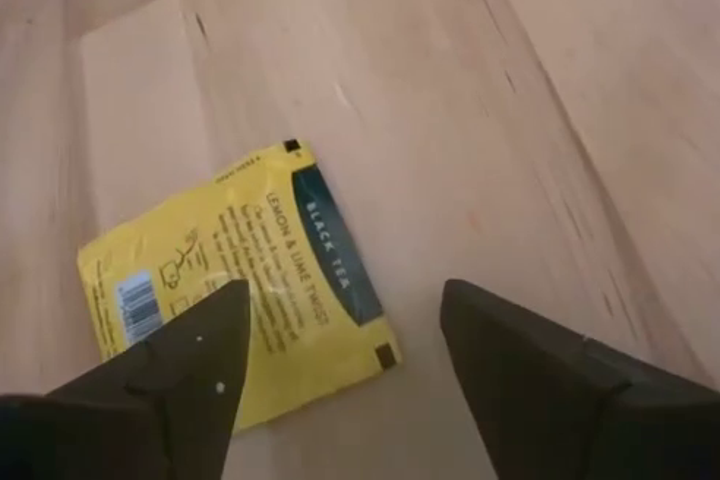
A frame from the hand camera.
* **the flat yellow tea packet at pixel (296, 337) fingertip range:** 16 mm.
